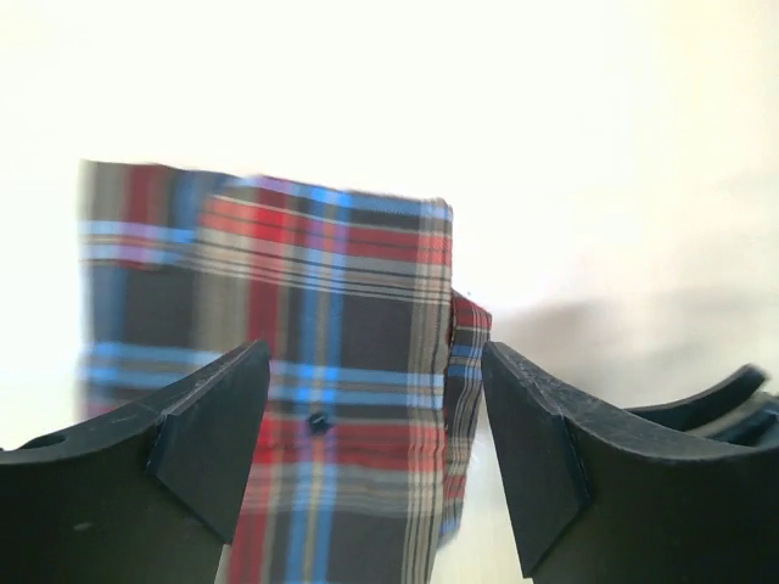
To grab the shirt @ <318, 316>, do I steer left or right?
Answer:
left
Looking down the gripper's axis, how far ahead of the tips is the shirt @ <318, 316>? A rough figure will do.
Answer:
approximately 92 millimeters
